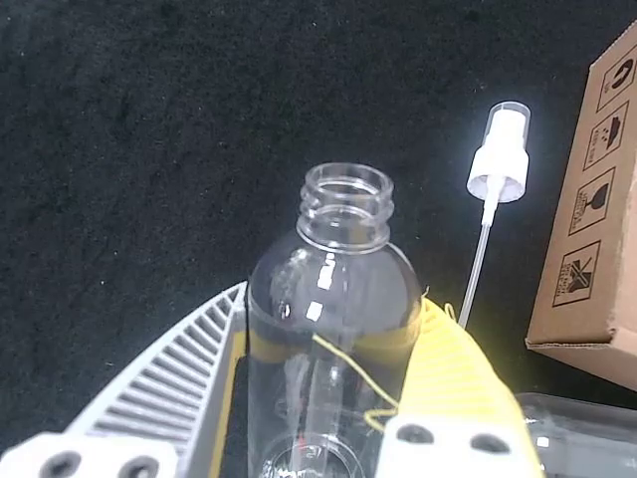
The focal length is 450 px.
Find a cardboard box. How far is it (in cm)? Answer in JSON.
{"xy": [582, 326], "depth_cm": 15.1}
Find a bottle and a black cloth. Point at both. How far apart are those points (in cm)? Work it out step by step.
Bottle: pixel (332, 281), depth ≈ 10.1 cm
Black cloth: pixel (166, 123), depth ≈ 20.8 cm
Offset across the image ≈ 9.3 cm
Depth offset = 20.8 - 10.1 = 10.7 cm
Straight-line distance = √(offset across the image² + depth offset²) = √(9.3² + 10.7²) = 14.2 cm
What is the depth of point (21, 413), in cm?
17.0
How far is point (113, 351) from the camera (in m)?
0.178
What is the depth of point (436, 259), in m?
0.195
